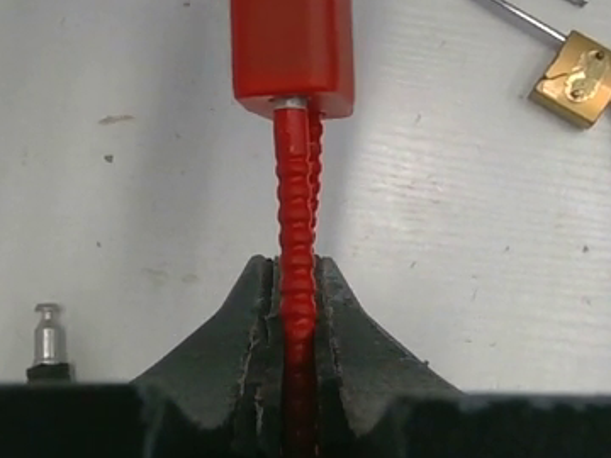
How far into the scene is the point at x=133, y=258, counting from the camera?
0.266 metres
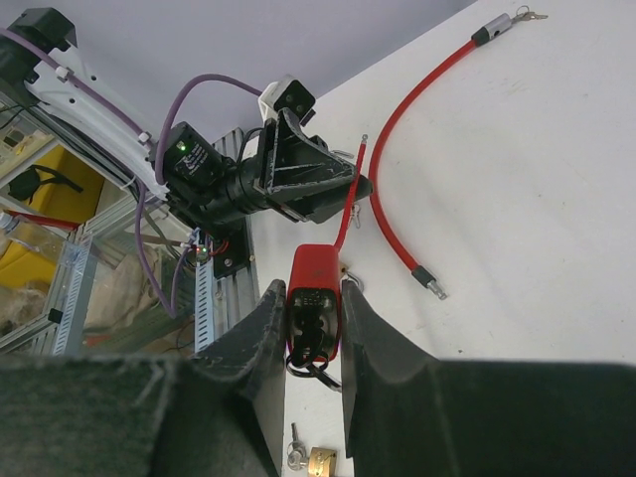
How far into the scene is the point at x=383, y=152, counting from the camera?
0.626 metres
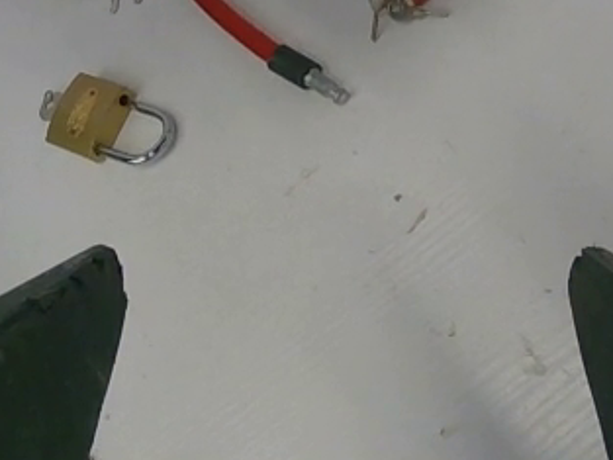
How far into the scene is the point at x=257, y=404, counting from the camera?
0.380 metres
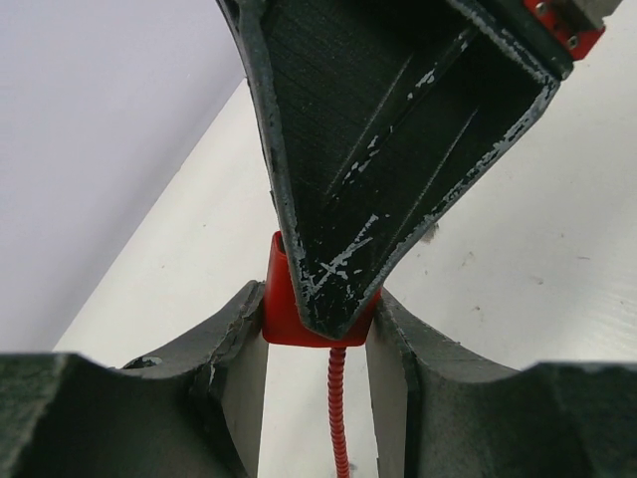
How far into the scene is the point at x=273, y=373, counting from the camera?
0.328 metres
